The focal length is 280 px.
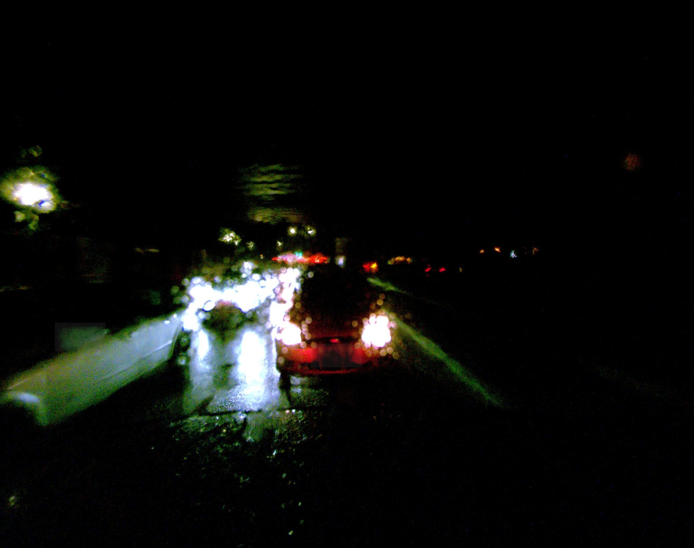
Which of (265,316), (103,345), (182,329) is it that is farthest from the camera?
(265,316)

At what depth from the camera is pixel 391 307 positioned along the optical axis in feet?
30.9

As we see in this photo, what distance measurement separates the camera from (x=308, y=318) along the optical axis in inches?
157

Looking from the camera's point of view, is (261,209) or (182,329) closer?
(182,329)

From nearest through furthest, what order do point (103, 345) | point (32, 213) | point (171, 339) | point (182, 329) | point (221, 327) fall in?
1. point (103, 345)
2. point (171, 339)
3. point (182, 329)
4. point (32, 213)
5. point (221, 327)

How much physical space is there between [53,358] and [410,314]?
7.37m

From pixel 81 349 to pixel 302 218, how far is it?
60.6ft

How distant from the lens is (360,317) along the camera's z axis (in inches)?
165

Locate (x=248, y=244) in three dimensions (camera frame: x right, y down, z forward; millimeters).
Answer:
(-26543, -8149, 72780)

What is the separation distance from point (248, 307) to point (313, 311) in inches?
157

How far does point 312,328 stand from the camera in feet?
12.3

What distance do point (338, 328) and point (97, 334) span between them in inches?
103

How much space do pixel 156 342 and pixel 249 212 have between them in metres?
15.0

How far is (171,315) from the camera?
13.7 feet

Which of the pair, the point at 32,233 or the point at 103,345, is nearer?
the point at 103,345

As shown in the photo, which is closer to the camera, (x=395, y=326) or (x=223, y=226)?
(x=395, y=326)

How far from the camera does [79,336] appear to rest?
7.98 feet

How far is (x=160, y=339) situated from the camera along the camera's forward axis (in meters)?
3.73

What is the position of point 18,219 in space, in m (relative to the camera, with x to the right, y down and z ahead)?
(-5.47, -0.92, 4.32)

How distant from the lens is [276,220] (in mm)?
20440

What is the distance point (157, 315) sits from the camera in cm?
389

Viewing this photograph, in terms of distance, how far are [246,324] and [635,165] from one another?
821 centimetres

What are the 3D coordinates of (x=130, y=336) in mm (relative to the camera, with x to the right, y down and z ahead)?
(-2589, 745, 3203)
